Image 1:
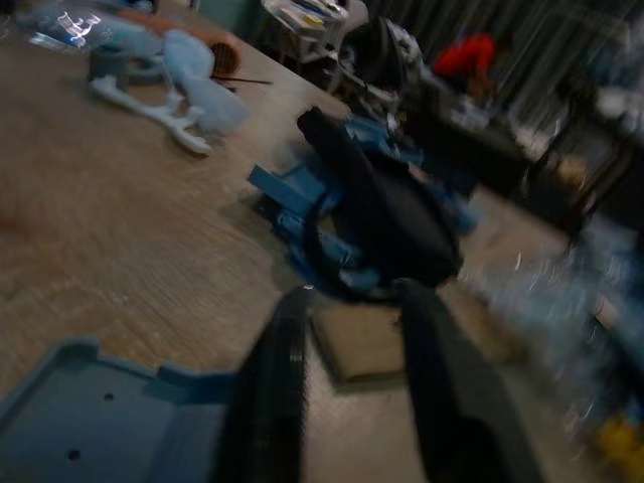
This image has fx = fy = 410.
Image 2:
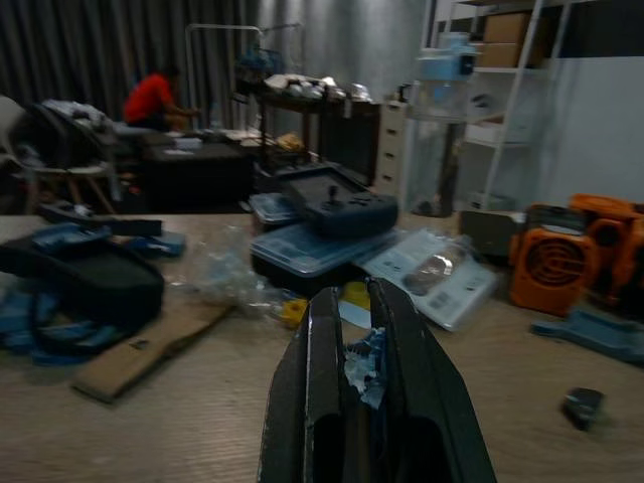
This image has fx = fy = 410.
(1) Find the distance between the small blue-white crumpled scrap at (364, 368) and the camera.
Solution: 84 mm or so.
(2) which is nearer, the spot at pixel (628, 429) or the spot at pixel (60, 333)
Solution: The spot at pixel (628, 429), I think.
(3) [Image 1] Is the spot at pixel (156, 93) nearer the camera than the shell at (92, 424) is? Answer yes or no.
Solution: no
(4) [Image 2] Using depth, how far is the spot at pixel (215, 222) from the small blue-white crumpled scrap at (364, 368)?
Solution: It's about 535 mm.
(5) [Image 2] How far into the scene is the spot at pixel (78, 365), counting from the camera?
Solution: The spot at pixel (78, 365) sits about 304 mm away.
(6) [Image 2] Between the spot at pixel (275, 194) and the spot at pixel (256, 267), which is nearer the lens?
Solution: The spot at pixel (256, 267), it seems.
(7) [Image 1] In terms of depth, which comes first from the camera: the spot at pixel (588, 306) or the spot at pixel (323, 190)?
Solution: The spot at pixel (588, 306), it seems.
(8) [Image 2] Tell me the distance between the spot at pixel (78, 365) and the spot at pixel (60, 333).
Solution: 30 mm
